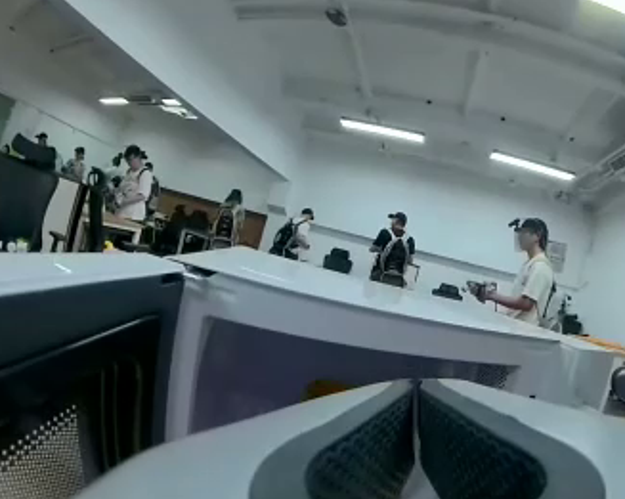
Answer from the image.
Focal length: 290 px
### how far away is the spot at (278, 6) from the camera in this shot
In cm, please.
Roughly 274.2 cm from the viewpoint.

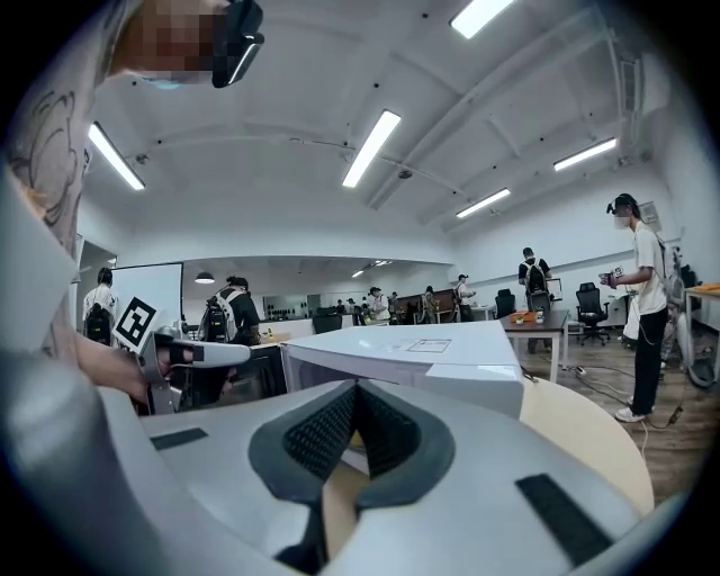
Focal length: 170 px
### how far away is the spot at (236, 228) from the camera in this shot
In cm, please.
Roughly 250.1 cm from the viewpoint.

